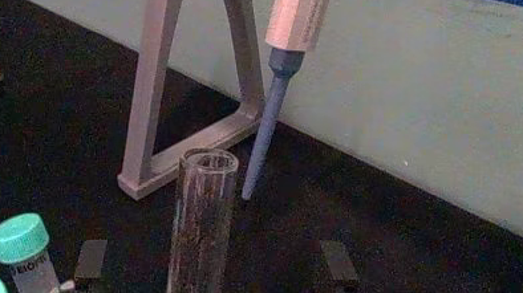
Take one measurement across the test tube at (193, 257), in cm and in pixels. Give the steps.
Real size: about 1.7 cm
Edge pixels: (171, 255), (224, 262)
Apparent size = sqrt((224 - 171)^2 + (262 - 255)^2) = 53 px
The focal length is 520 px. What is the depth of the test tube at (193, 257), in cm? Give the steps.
Depth = focal length * real size / apparent size = 520 * 1.7 / 53 = 16.7 cm
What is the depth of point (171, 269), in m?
0.167
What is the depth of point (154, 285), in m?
0.344
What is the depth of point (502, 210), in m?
0.387
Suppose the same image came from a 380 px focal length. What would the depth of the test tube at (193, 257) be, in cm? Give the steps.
Depth = focal length * real size / apparent size = 380 * 1.7 / 53 = 12.2 cm
